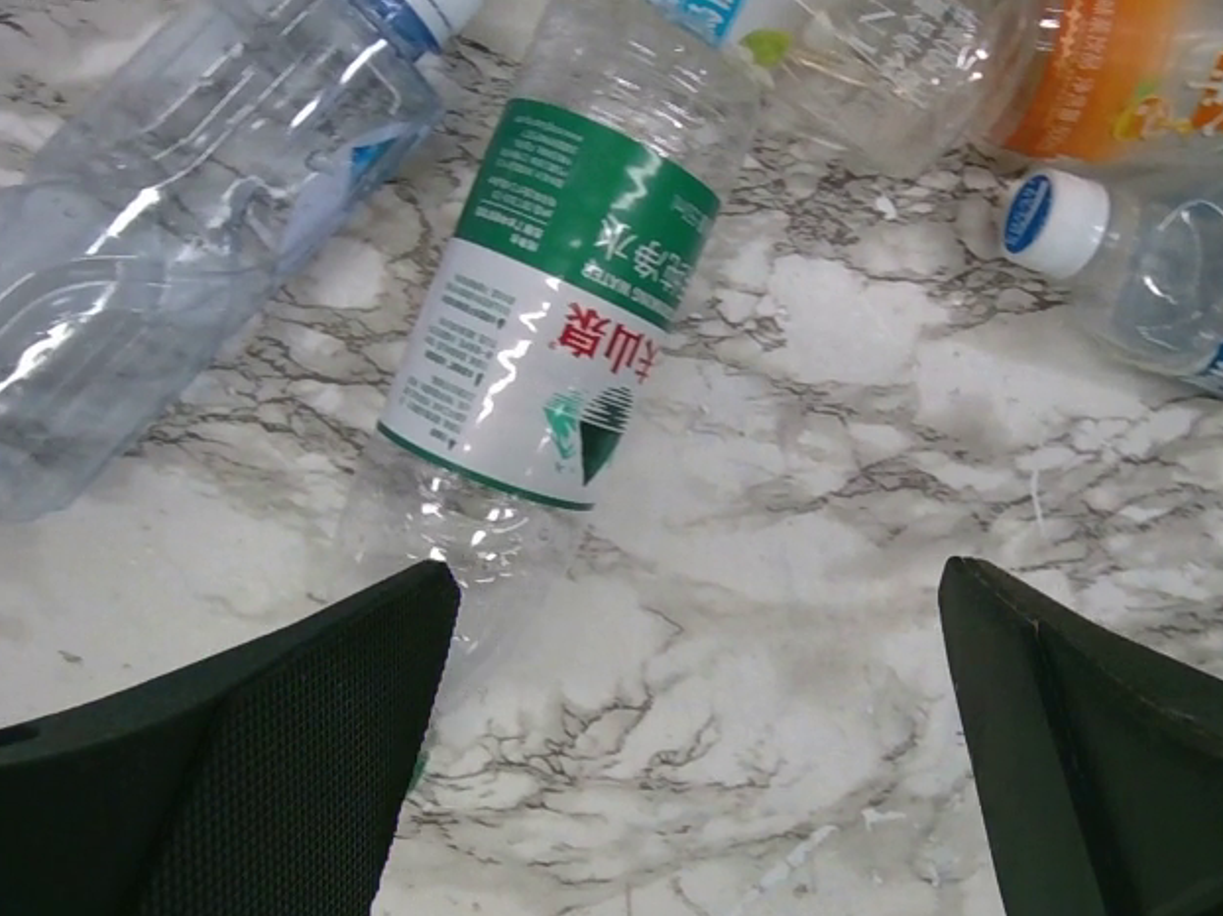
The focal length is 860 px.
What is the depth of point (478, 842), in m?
0.289
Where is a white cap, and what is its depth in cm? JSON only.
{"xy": [1056, 223], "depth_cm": 25.2}
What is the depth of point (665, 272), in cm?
21.9
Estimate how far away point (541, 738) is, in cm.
28.9
